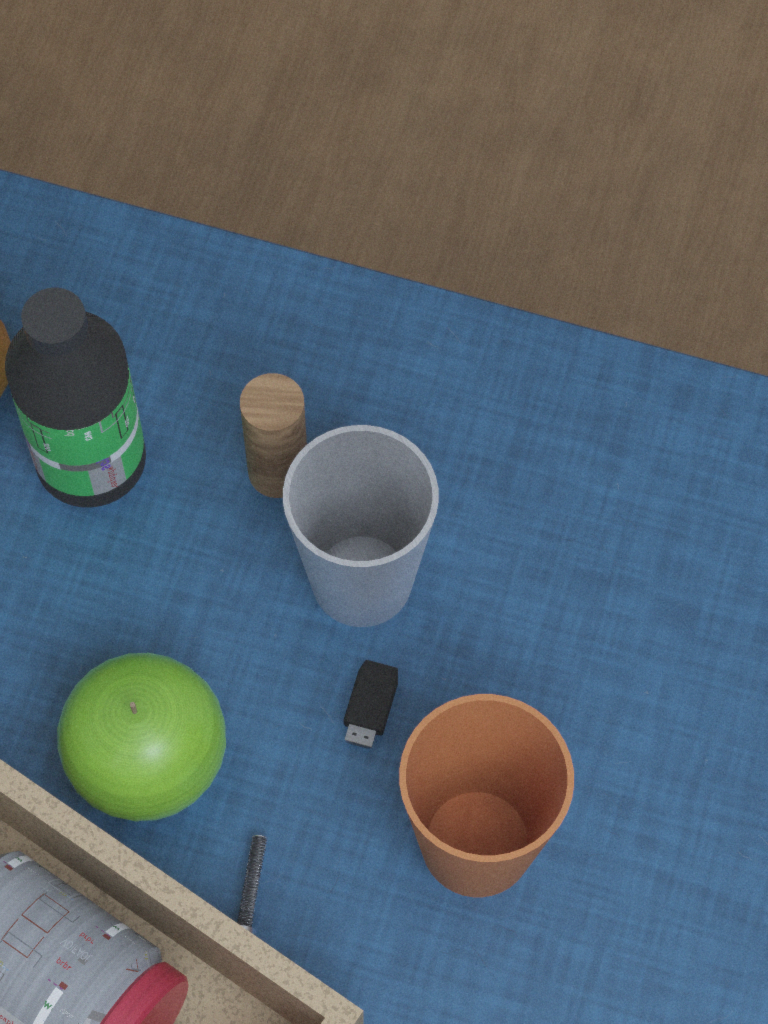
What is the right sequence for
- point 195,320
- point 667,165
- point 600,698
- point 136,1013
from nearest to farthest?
point 136,1013, point 600,698, point 195,320, point 667,165

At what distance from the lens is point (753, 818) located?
1142 millimetres

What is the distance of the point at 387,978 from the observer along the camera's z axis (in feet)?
3.64

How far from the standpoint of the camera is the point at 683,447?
1.23m

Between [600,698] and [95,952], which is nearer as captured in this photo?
[95,952]

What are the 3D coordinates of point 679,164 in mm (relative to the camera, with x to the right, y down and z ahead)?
(261, -307, 2027)

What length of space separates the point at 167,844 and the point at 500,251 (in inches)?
37.91

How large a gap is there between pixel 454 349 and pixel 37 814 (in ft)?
1.17

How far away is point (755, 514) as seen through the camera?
3.967 feet

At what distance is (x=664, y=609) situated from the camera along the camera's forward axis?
118.7 cm

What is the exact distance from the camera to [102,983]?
1.02 metres

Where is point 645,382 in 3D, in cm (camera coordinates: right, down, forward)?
(14.1, -7.0, 124.1)

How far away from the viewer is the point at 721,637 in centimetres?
118.1

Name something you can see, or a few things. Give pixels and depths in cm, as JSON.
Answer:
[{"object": "cylinder", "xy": [272, 430], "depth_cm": 113.8}]

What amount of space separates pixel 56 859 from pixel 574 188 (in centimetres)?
105.1

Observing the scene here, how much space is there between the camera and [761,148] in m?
2.03

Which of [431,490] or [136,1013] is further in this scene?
[431,490]

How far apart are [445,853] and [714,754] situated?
0.19 m
